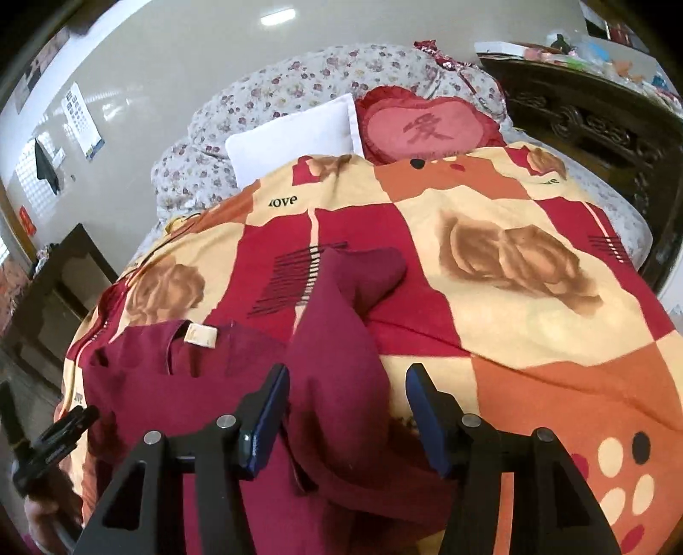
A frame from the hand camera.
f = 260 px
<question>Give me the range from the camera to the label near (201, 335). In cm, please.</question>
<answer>22 cm, roughly.</answer>
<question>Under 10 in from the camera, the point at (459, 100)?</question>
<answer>Nope.</answer>
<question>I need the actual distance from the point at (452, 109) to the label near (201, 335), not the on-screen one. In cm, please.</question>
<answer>Somewhere around 79 cm.</answer>
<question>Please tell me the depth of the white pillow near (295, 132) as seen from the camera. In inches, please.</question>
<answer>25 in or so.</answer>
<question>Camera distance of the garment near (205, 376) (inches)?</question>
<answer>Close to 8 in.</answer>
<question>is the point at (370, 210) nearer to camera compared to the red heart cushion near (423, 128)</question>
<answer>Yep.</answer>
